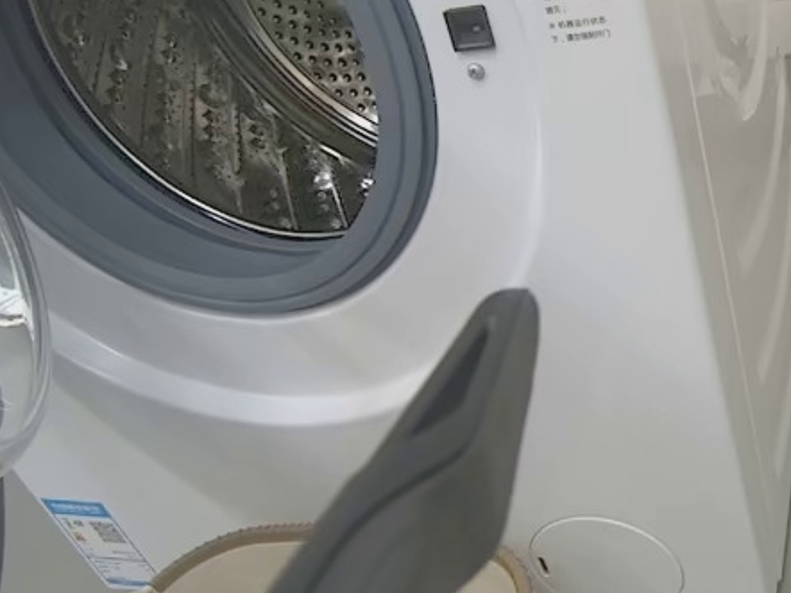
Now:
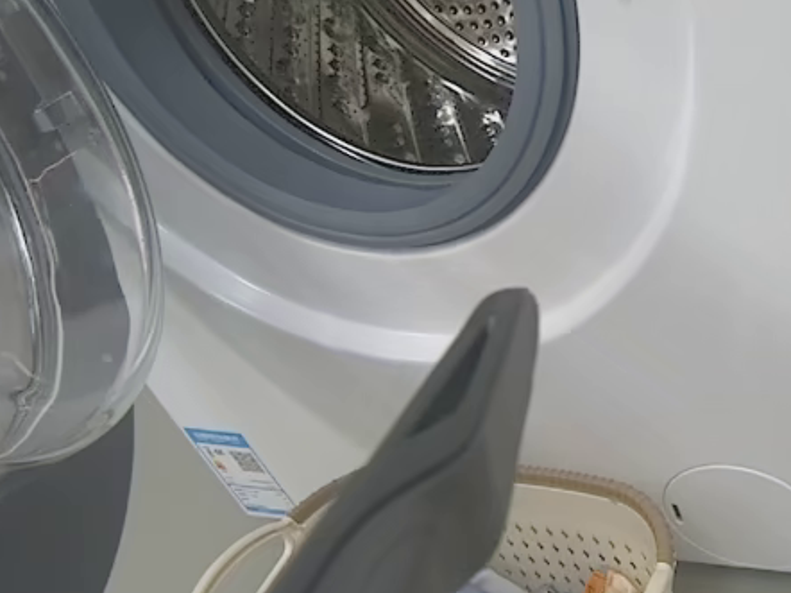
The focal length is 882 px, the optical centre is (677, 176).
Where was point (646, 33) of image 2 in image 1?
[498, 113]
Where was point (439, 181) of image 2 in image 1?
[307, 247]
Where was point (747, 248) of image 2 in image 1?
[595, 310]
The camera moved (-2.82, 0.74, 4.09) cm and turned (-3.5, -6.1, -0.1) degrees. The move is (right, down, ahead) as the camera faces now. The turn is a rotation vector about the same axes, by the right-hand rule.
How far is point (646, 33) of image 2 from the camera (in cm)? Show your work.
In image 1: (498, 113)
Lens distortion: small
Corrected for the turn = (498, 113) rotated by (3.5, 6.1, 0.1) degrees = (593, 60)
Shift in x = 593 - 646 = -53 px
Pixels from centre = 593 - 677 = -84 px
Depth = (focal length * move right - pixels from centre * move ahead) / shift = (882 * (-2.82) - (-84) * 4.09) / (-53) = (-2487.24 - (-343.56)) / (-53) = -2143.68 / (-53) = 40.4 cm
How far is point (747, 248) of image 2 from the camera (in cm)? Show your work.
In image 1: (595, 310)
Lens distortion: small
Corrected for the turn = (595, 310) rotated by (3.5, 6.1, 0.1) degrees = (689, 255)
Shift in x = 689 - 747 = -58 px
Pixels from centre = 689 - 677 = 12 px
Depth = (focal length * move right - pixels from centre * move ahead) / shift = (882 * (-2.82) - 12 * 4.09) / (-58) = (-2487.24 - 49.08) / (-58) = -2536.32 / (-58) = 43.7 cm
